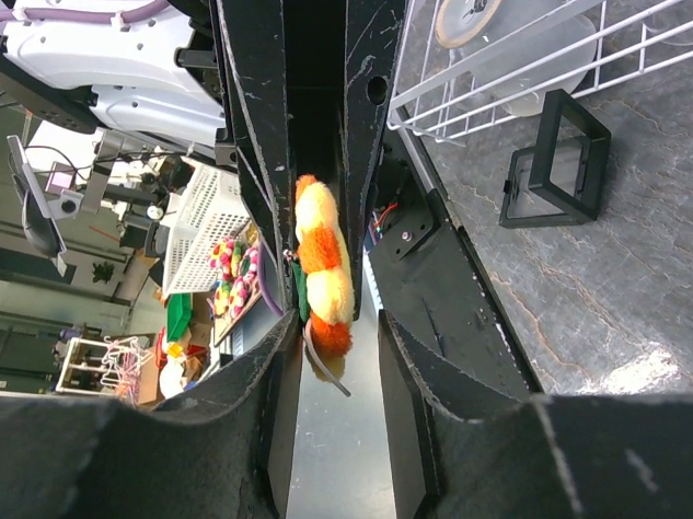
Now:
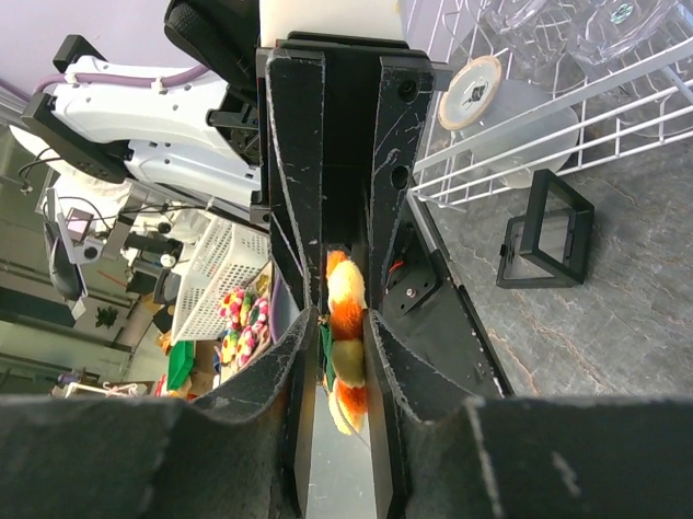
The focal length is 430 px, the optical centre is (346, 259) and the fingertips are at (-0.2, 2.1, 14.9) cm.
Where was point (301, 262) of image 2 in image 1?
[268, 192]
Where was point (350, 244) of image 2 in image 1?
[329, 180]
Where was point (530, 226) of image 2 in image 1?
[541, 155]
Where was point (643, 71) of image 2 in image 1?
out of view
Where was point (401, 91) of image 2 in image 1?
out of view
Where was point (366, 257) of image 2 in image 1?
[341, 184]
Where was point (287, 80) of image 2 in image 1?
out of view
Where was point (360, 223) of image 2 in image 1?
[335, 150]
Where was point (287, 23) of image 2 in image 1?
out of view
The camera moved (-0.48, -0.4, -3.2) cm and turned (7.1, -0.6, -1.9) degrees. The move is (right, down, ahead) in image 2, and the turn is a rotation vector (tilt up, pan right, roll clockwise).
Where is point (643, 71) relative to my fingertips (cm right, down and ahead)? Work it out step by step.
In image 1: out of view, so can't triangulate
Estimated depth ≈ 23.3 cm
Right of the camera ≈ 16.3 cm
Down from the camera ≈ -10.3 cm
Offset = (right, down, depth) - fingertips = (16.3, -10.3, 23.3) - (-0.2, 2.1, 14.9) = (16.5, -12.4, 8.4) cm
If I closed now, would that point be between the fingertips? no
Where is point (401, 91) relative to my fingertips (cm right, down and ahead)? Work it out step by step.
In image 1: out of view, so can't triangulate
Estimated depth ≈ 16.1 cm
Right of the camera = (x - centre x) * depth / focal length = (401 - 346) * 16.1 / 430 = 2.1 cm
Down from the camera = (y - centre y) * depth / focal length = (91 - 259) * 16.1 / 430 = -6.3 cm
Offset = (right, down, depth) - fingertips = (2.1, -6.3, 16.1) - (-0.2, 2.1, 14.9) = (2.3, -8.4, 1.2) cm
If I closed now, would that point be between the fingertips? no
